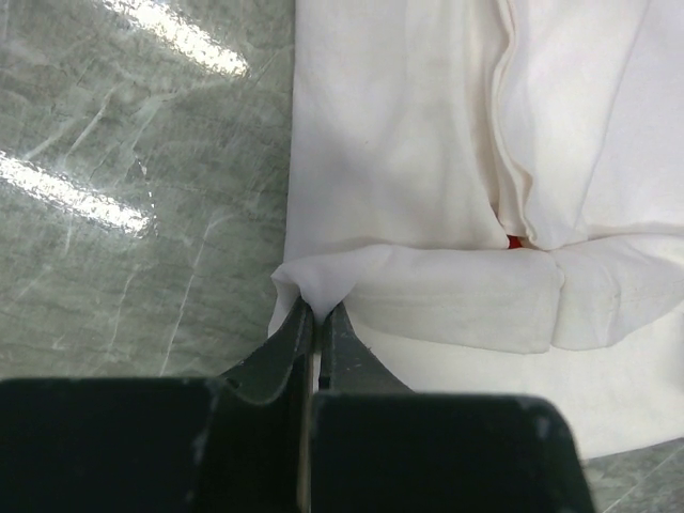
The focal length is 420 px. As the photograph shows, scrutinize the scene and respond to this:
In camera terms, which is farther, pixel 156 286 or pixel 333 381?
pixel 156 286

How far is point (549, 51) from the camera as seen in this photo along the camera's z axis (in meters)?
0.173

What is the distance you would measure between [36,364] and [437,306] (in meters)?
0.163

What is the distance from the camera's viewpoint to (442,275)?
16.5 cm

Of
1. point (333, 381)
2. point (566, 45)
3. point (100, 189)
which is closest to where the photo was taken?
point (333, 381)

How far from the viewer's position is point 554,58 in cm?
17.4

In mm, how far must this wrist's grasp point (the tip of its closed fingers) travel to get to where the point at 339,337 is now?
45

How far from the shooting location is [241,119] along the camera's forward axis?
0.158m

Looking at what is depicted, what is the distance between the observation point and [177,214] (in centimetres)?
16.3

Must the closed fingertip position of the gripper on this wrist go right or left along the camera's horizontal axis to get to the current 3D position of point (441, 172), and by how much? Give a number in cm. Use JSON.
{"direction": "right", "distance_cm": 4.9}

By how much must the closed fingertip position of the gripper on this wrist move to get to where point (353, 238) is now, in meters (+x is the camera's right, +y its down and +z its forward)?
(0.011, -0.026, 0.028)

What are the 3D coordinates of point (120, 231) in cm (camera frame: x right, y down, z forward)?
(-8.4, -1.1, 15.9)

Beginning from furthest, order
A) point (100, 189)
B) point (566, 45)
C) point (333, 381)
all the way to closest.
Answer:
point (566, 45) → point (100, 189) → point (333, 381)

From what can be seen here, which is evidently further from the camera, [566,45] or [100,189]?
[566,45]

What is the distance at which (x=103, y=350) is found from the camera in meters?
0.172

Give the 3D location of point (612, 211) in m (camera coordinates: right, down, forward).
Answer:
(0.139, -0.025, 0.212)

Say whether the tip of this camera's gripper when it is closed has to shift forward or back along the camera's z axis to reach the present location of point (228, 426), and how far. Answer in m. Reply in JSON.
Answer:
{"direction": "back", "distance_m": 0.110}

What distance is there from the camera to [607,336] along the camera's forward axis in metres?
0.192

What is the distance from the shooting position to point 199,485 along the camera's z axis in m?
0.033

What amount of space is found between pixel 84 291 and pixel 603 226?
242mm

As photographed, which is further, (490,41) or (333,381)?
(490,41)

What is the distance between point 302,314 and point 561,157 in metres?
0.141

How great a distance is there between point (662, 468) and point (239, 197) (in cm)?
37.7

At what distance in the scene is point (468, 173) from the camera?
0.177m

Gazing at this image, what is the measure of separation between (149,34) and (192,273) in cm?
8.8

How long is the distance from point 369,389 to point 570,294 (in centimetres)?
14.3

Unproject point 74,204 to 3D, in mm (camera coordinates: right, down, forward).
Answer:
(-98, -20, 152)
